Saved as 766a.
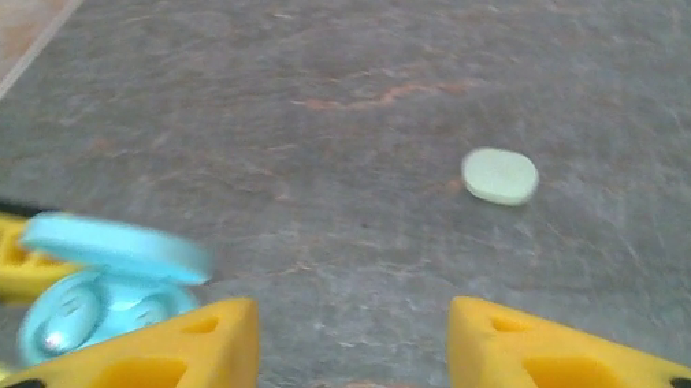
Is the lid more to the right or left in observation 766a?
left
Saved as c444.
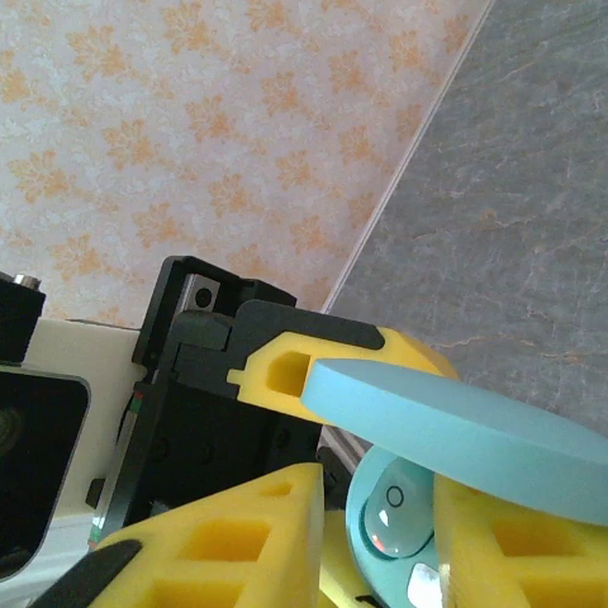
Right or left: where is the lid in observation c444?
right
